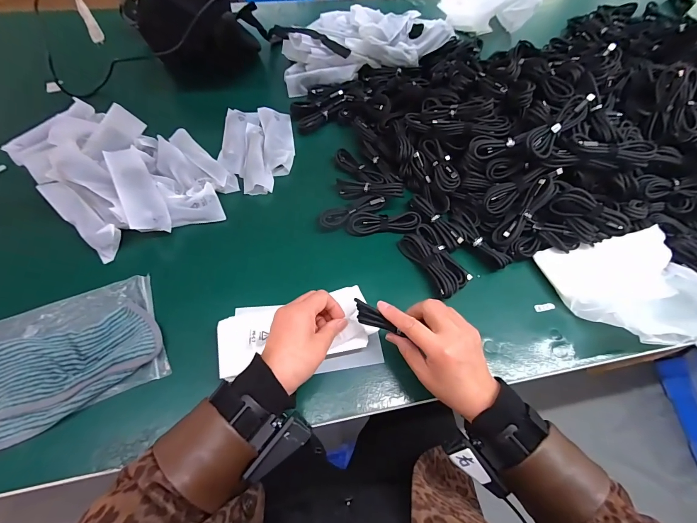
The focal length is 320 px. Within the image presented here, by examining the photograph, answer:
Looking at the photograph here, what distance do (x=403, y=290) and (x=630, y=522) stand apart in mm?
325

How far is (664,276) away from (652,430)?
3.226 feet

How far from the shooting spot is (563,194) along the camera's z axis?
43.8 centimetres

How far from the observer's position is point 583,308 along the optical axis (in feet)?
1.417

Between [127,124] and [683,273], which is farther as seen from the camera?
[127,124]

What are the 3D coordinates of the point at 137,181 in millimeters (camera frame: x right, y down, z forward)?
(-312, -118, 471)

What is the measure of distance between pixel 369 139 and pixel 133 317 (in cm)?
45.2

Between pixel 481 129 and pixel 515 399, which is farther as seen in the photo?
pixel 481 129

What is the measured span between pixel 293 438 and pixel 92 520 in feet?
0.515

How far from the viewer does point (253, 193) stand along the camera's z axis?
1.714 ft

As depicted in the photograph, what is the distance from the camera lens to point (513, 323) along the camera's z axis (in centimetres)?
43.7

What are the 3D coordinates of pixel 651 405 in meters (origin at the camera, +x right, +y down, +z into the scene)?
(1.046, 0.497, 1.082)

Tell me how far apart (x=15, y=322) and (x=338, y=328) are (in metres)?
0.409

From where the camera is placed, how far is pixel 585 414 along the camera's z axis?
3.792 ft

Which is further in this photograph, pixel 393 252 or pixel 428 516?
pixel 393 252

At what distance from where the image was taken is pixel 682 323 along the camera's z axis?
1.442ft

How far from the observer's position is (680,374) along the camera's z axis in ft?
3.409

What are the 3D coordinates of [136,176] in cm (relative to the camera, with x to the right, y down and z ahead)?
(-31.7, -12.6, 47.7)

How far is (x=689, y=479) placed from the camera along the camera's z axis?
3.238ft

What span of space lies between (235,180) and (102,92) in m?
0.373

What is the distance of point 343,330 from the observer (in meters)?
0.383

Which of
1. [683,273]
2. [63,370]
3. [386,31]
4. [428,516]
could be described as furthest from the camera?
[386,31]

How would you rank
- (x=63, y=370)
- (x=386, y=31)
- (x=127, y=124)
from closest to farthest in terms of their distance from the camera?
(x=63, y=370)
(x=127, y=124)
(x=386, y=31)
